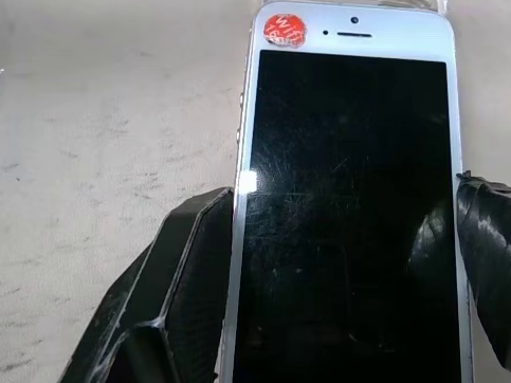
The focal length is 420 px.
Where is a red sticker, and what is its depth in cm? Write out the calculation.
Position in the image: (284, 29)
Edge pixels: (262, 30), (306, 30)
Apparent size = 306 − 262 = 44 px
Real size ≈ 1.1 cm
Depth = focal length × real size / apparent size = 420 × 1.1 / 44 = 10.5 cm
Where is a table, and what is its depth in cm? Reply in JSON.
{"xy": [99, 69], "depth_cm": 11.4}
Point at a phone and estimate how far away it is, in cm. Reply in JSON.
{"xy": [344, 229], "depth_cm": 9.7}
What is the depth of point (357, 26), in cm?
11.3
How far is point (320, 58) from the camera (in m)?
0.11
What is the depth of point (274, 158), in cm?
10.1
